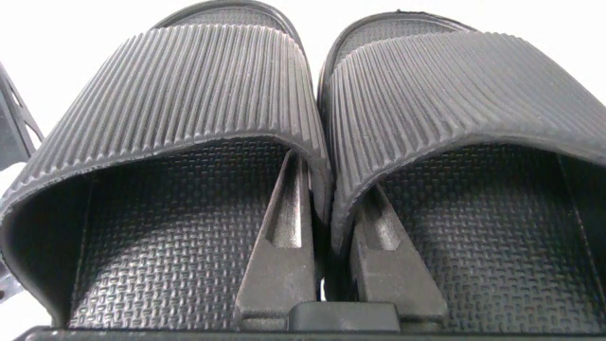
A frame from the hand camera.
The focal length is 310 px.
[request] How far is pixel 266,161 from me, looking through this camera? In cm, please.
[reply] 11.2 centimeters, roughly.
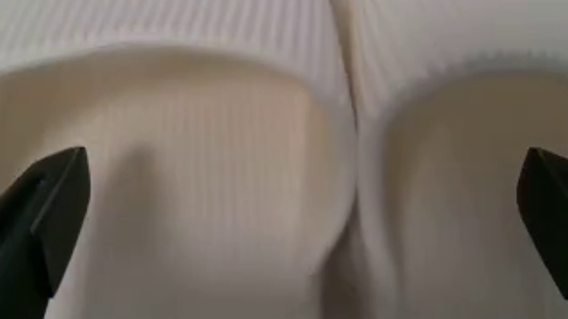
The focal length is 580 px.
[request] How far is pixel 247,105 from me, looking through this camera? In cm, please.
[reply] 14.5 centimeters, roughly.
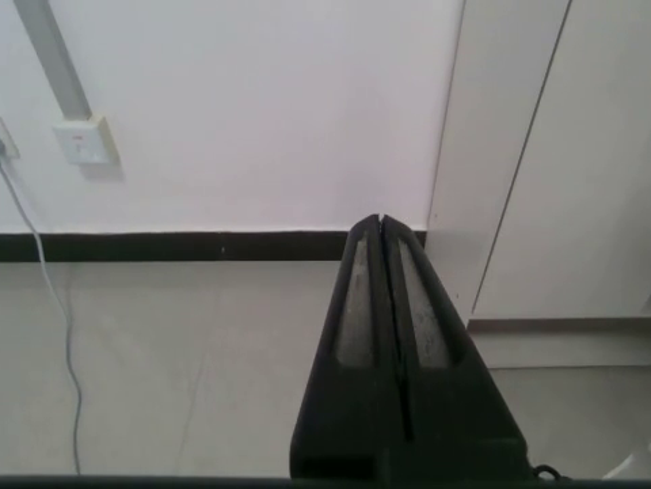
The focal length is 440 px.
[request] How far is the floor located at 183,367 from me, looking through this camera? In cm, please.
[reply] 59.0 centimeters, roughly.
